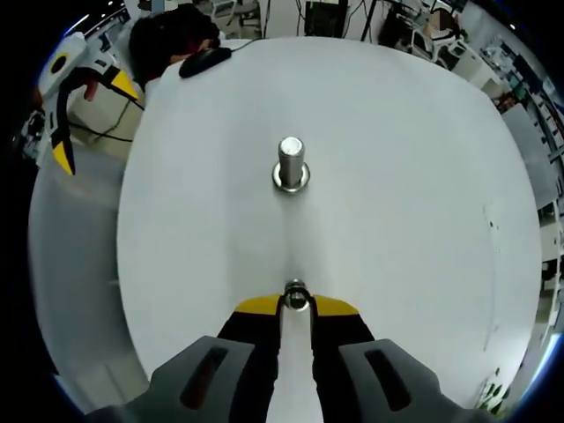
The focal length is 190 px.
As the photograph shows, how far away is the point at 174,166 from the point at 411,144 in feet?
1.031

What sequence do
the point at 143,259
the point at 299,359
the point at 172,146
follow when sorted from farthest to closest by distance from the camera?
the point at 172,146 → the point at 143,259 → the point at 299,359

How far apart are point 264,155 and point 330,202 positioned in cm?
8.7

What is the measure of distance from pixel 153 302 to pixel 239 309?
163mm

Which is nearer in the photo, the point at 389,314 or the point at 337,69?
the point at 389,314

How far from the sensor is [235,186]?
190 mm

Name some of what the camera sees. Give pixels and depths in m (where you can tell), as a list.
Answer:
- small upright bolt (296, 295)
- large upright bolt (290, 165): 0.136 m

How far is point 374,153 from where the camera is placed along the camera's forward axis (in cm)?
19.9

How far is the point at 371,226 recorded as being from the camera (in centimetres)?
17.8

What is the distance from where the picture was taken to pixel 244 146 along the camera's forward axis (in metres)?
0.202

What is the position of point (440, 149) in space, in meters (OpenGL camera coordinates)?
(0.235, 0.103, -0.205)

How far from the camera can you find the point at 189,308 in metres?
0.160

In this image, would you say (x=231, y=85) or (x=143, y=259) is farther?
(x=231, y=85)

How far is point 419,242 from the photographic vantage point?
173mm

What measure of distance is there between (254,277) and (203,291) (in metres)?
0.057

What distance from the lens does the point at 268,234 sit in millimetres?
178

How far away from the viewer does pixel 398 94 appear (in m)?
0.230

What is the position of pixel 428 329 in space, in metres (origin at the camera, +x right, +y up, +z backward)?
(0.172, -0.139, -0.147)
